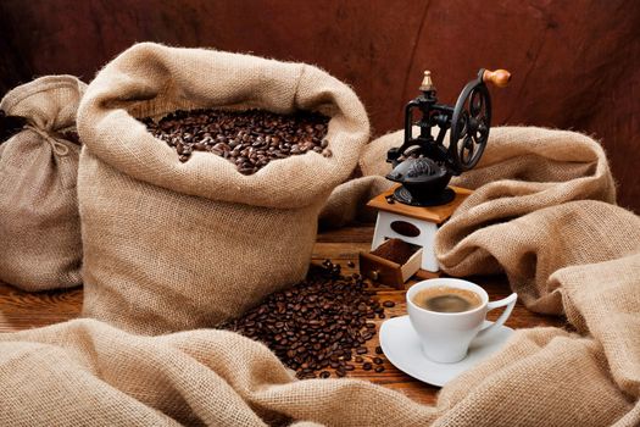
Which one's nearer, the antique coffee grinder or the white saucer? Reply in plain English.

Looking at the antique coffee grinder and the white saucer, the camera sits closer to the white saucer.

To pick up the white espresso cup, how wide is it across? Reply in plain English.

The breadth of the white espresso cup is about 0.08m.

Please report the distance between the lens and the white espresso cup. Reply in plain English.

Measured from the camera, the white espresso cup is 1.22m away.

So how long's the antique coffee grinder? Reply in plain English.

The estimated length of the antique coffee grinder is 0.28m.

